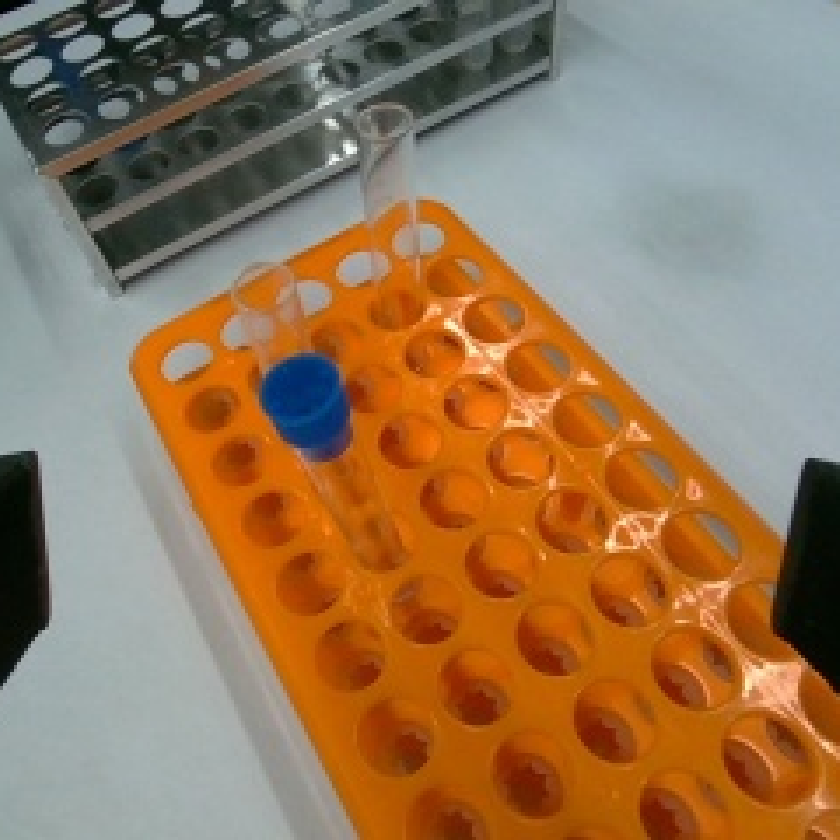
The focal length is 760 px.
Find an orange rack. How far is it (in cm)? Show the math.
Position in the image: (547, 684)
Edge pixels: (317, 748), (719, 480)
Apparent size = √((719 - 317)² + (748 - 480)²) = 483 px
Physical size ≈ 12.4 cm
Depth = focal length · physical size / apparent size = 760 · 12.4 / 483 = 19.5 cm
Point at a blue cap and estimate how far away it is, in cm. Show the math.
Position in the image: (302, 397)
Edge pixels: (287, 363), (334, 457)
Apparent size = √((334 - 287)² + (457 - 363)²) = 105 px
Physical size ≈ 2.1 cm
Depth = focal length · physical size / apparent size = 760 · 2.1 / 105 = 15.2 cm
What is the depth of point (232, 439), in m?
0.23
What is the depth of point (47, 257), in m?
0.36
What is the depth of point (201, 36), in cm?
31.0
